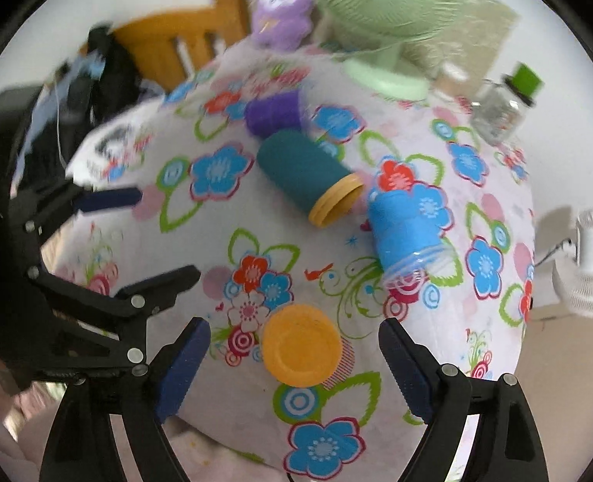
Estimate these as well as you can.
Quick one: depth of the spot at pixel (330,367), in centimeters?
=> about 14.0 cm
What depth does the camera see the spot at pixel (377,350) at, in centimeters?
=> about 21.4 cm
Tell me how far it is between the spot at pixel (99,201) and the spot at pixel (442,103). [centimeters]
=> about 54.1 cm
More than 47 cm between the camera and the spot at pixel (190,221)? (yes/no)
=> no
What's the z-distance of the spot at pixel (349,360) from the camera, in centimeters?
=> about 21.2 cm
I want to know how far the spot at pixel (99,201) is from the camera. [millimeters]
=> about 130 mm
